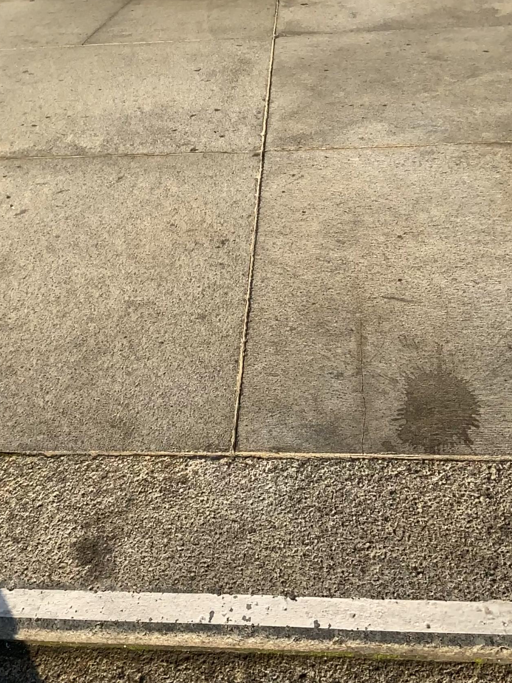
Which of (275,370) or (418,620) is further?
(275,370)

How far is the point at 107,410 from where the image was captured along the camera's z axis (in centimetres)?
136

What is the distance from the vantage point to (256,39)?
3428 mm

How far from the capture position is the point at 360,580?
105cm

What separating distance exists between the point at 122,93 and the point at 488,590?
255cm

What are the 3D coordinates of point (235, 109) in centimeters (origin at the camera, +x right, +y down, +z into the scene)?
(-8, -96, 264)

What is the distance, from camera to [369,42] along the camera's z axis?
128 inches

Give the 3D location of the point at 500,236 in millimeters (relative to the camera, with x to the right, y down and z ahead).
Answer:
(678, -290, 1792)

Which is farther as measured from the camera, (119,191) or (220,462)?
(119,191)

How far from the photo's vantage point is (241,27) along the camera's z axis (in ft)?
12.0

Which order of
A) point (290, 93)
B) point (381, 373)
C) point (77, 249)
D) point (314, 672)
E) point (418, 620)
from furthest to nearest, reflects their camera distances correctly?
point (290, 93)
point (77, 249)
point (381, 373)
point (314, 672)
point (418, 620)

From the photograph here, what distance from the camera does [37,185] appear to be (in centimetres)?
220

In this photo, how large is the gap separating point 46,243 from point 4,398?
0.65m

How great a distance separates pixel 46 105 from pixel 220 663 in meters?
2.46

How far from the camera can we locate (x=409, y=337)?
1.49 m

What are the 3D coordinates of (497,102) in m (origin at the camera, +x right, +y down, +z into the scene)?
(0.95, -0.94, 2.54)

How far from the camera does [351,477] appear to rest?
1.20 meters

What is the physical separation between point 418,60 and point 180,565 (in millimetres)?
2686

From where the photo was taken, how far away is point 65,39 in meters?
3.68

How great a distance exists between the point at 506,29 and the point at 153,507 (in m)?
3.19

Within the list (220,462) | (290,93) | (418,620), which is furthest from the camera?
(290,93)

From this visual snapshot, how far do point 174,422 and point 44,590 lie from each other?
0.40 meters

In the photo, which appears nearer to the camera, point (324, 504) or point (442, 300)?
point (324, 504)
